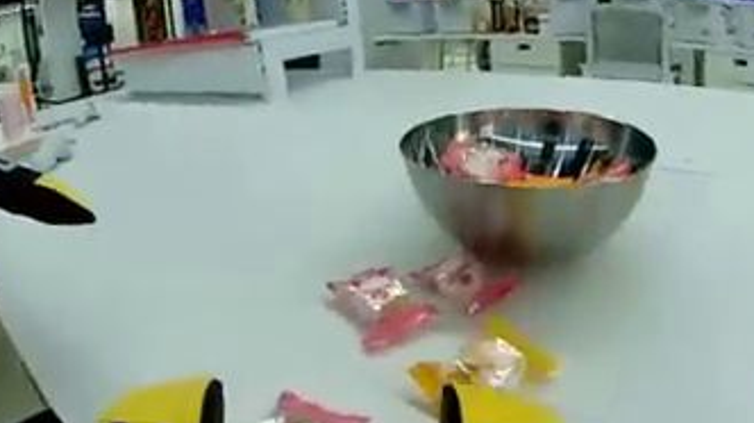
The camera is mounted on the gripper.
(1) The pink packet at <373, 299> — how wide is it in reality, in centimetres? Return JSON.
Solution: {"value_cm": 4.1}
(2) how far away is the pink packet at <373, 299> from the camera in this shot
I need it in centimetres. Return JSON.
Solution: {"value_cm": 29.1}
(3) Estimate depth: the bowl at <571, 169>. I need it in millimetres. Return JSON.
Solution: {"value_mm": 359}
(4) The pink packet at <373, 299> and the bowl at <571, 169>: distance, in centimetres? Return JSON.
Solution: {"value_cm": 19.9}
